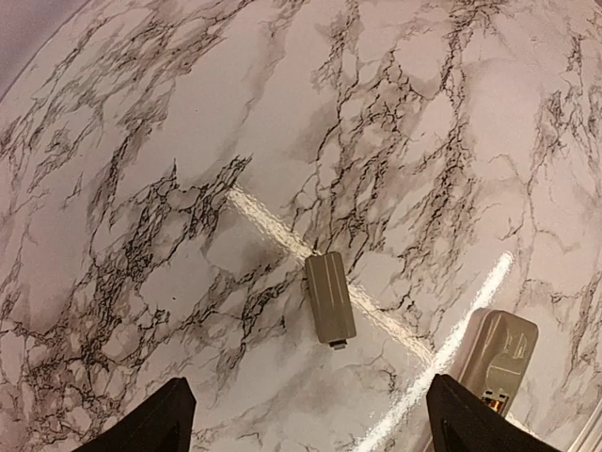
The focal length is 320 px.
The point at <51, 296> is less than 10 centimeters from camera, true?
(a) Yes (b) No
(b) No
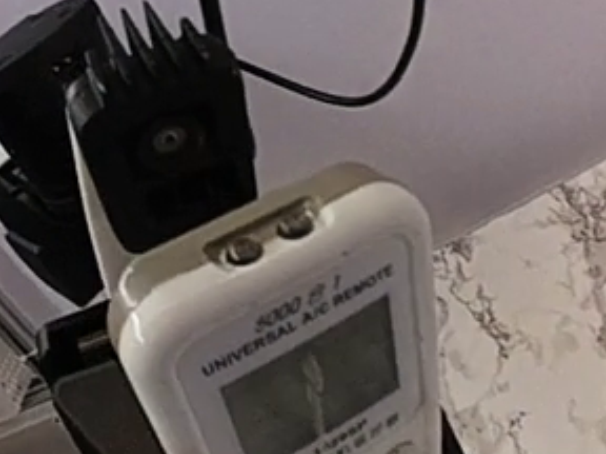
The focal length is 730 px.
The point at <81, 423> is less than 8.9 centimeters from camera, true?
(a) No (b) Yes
(a) No
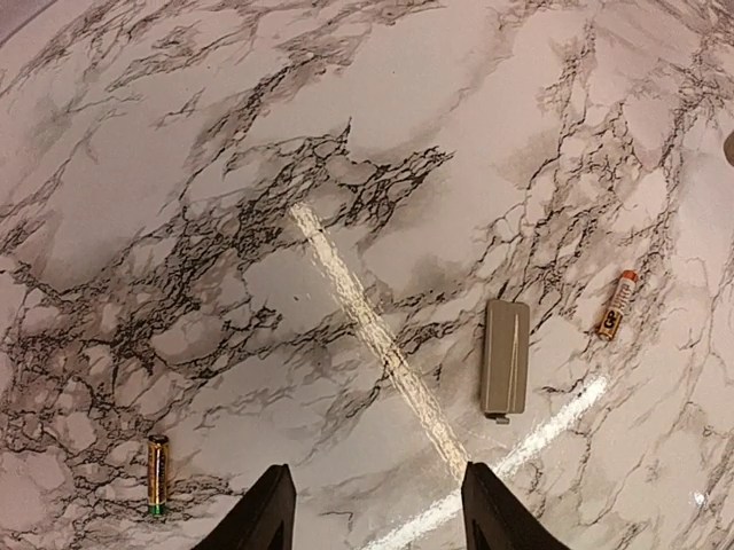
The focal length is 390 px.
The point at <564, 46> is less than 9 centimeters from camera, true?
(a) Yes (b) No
(b) No
